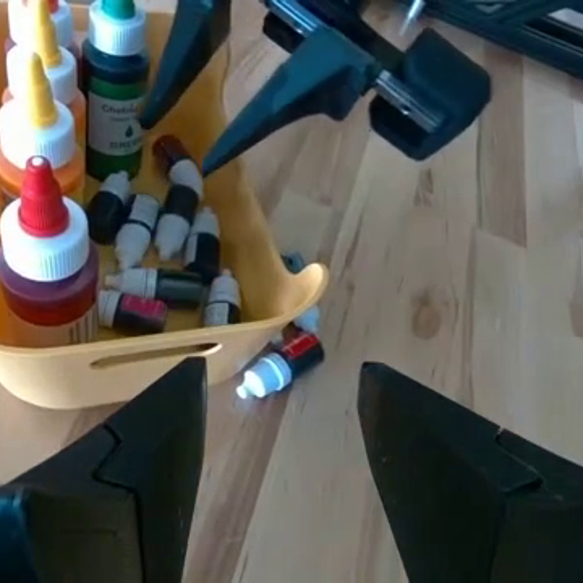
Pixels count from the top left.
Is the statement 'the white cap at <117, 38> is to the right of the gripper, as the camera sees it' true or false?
false
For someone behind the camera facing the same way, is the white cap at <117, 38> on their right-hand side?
no
